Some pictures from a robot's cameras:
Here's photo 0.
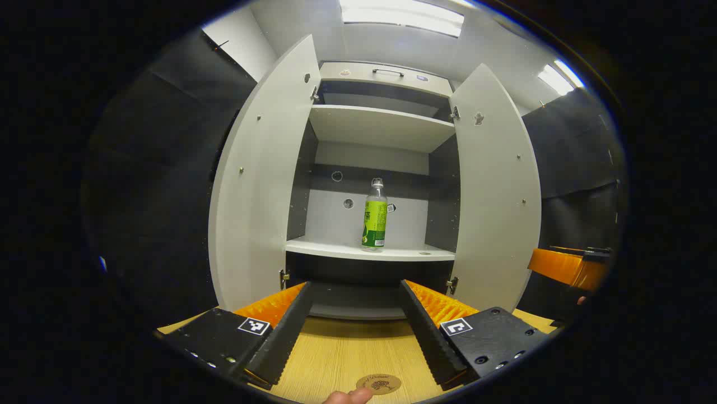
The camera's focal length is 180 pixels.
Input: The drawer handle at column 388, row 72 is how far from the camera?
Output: 18.1 inches.
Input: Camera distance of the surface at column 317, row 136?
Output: 24.8 inches.
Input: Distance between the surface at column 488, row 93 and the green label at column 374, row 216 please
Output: 18.5 inches.
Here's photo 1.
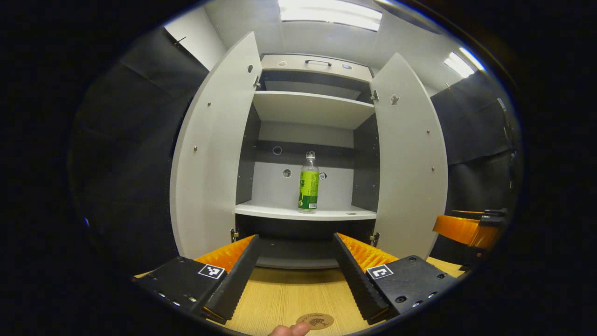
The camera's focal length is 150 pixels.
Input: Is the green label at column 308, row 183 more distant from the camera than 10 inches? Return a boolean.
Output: True
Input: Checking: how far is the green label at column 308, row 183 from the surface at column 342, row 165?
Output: 12.2 inches.
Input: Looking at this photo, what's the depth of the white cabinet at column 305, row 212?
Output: 17.7 inches.
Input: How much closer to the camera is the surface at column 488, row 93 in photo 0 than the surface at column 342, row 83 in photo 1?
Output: 9.9 inches.
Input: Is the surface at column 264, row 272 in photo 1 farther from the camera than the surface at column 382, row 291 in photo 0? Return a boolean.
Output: False
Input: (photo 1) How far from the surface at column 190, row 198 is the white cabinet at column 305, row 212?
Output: 13.3 inches.
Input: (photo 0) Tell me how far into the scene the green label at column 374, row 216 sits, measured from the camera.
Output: 17.6 inches.
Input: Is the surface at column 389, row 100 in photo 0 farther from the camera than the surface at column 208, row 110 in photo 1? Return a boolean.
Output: True
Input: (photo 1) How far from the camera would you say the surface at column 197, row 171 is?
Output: 7.9 inches.
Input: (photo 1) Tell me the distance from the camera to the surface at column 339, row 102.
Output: 18.7 inches.
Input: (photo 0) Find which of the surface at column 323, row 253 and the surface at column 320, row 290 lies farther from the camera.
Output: The surface at column 320, row 290.
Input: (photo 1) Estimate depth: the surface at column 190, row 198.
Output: 7.2 inches.
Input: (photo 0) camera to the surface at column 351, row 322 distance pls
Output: 20.2 inches.
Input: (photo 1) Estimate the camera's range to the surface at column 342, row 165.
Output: 27.3 inches.
